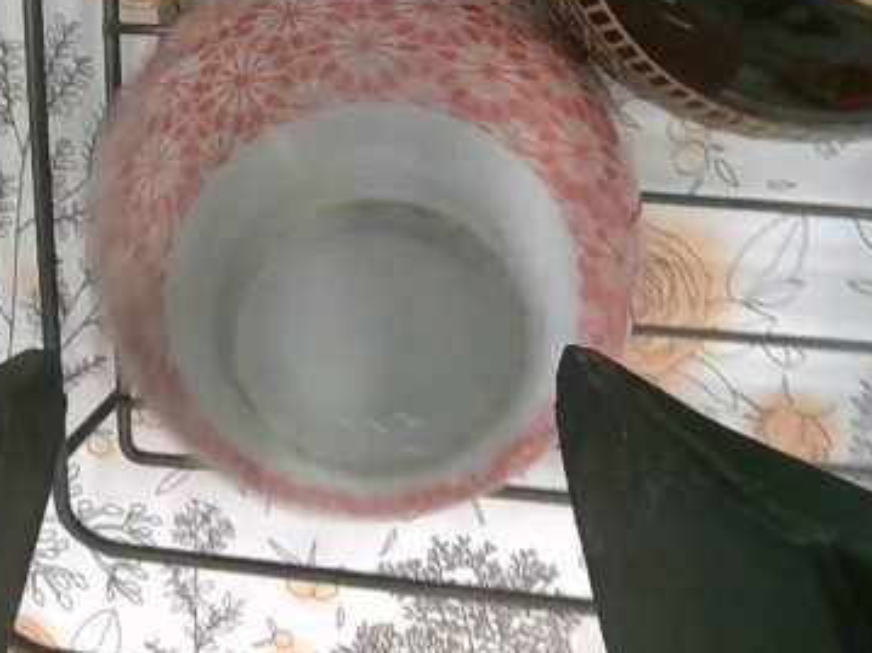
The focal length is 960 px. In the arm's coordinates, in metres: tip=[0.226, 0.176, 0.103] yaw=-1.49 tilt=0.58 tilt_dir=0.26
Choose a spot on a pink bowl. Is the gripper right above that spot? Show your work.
Pink bowl: at (367, 200)
Going straight down, the gripper lands at: (311, 358)
Error right in the image: about 0.008 m
Error up in the image: about 0.025 m
Image right, in the arm's axes = (cos(yaw), sin(yaw)) = (cos(-1.49), sin(-1.49)) = (0.081, -0.997)
Image up, in the arm's axes = (-sin(yaw), cos(yaw)) = (0.997, 0.081)
Move = error right * image right + error up * image up = 0.008 * (0.081, -0.997) + 0.025 * (0.997, 0.081) = (0.026, -0.006) m
New position = tip + move = (0.226, 0.176) + (0.026, -0.006) = (0.252, 0.170) m
Distance to move = sqrt(0.026^2 + (-0.006)^2) = 0.027 m
Lined up (within 0.02 m)? 0.027 >= 0.02, so no
